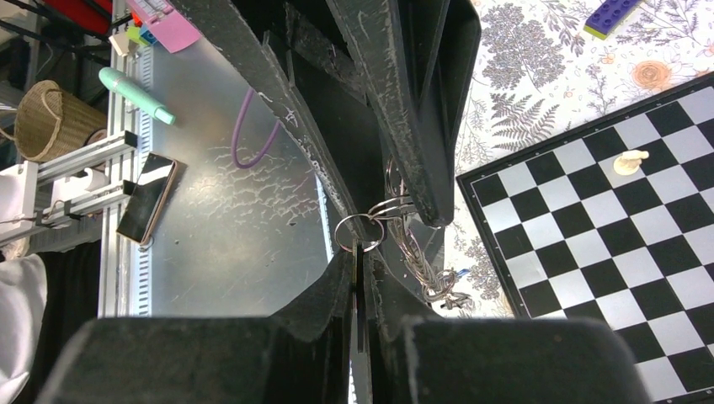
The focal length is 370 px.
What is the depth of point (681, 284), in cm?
37.6
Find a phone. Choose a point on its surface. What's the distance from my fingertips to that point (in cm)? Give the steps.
Where the fingertips would meet: at (358, 251), depth: about 14.9 cm
Phone: at (147, 198), depth: about 66.2 cm
Forward = object depth - fingertip depth = 66.2 - 14.9 = 51.3 cm
Right of the fingertips: about -38.9 cm
Down from the fingertips: about -3.3 cm
Distance = sqrt(forward^2 + right^2 + down^2) = sqrt(51.3^2 + (-38.9)^2 + (-3.3)^2) = 64.5 cm
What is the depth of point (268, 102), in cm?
12.3
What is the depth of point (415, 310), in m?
0.081
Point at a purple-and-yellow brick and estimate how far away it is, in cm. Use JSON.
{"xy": [605, 18], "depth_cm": 47.0}
